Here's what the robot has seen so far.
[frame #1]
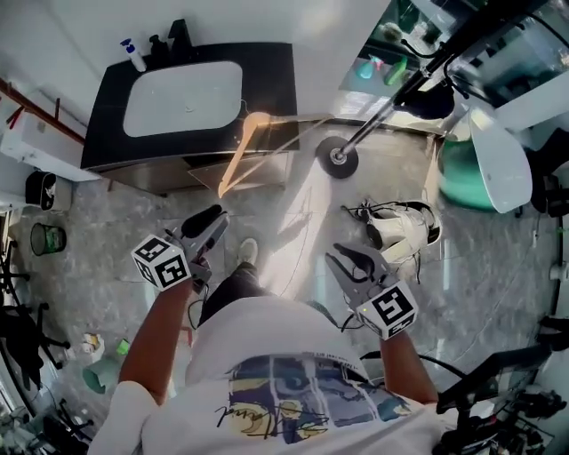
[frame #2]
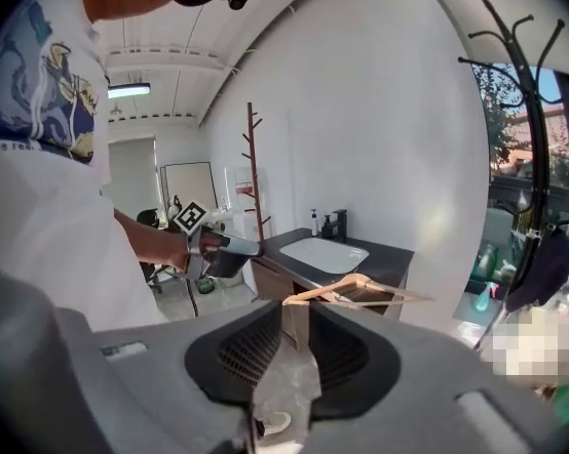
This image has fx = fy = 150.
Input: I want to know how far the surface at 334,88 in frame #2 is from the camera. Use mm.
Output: 696 mm
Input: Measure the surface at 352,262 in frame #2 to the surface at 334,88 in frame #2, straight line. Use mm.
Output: 971 mm
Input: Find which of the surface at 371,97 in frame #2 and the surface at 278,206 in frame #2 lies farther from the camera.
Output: the surface at 278,206 in frame #2
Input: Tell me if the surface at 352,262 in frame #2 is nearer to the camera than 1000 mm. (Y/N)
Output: Y
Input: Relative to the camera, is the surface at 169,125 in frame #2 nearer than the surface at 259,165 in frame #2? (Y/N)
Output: N
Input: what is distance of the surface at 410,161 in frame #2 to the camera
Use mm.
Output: 535 mm
